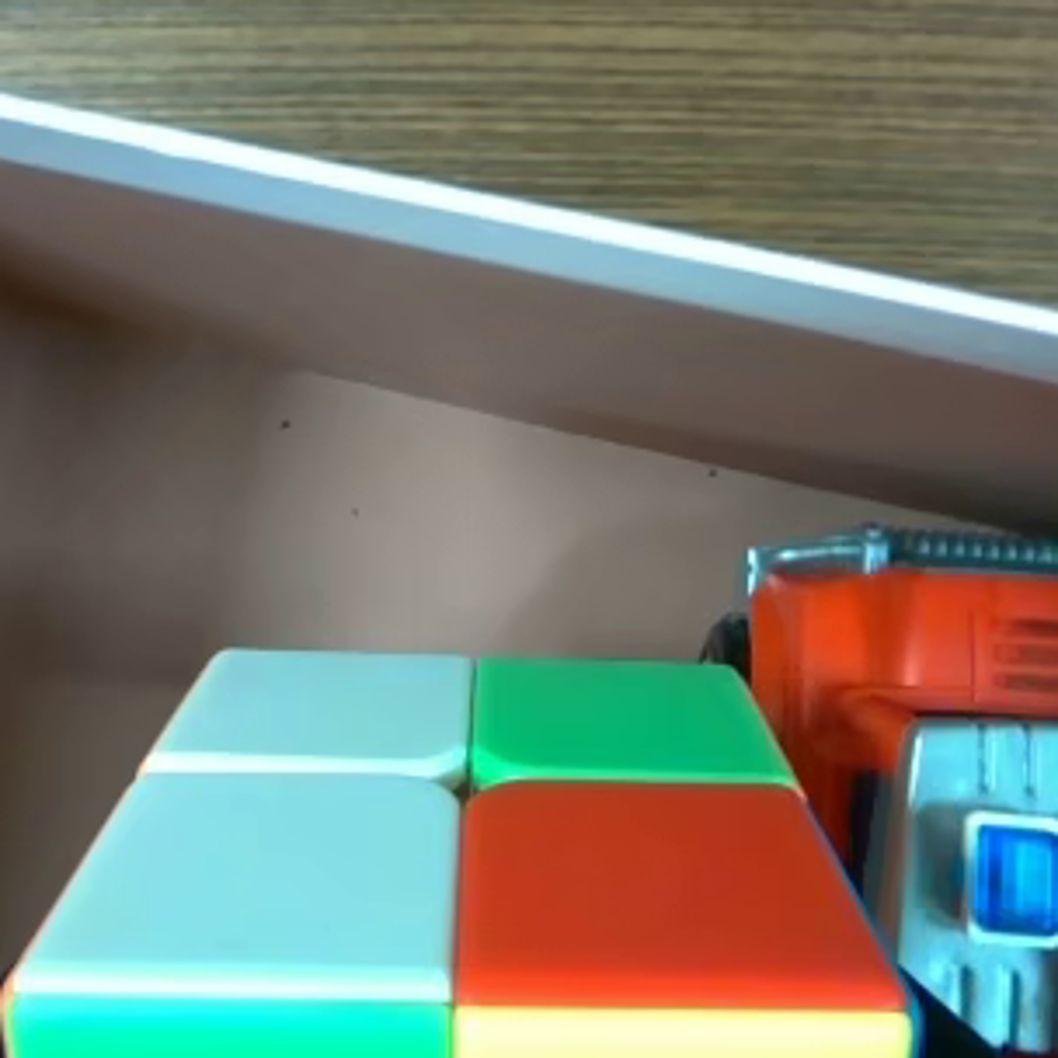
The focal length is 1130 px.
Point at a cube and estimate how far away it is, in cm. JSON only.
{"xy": [575, 722], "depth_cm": 9.4}
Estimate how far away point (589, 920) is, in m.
0.07
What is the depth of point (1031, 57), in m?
0.17
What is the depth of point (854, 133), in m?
0.18
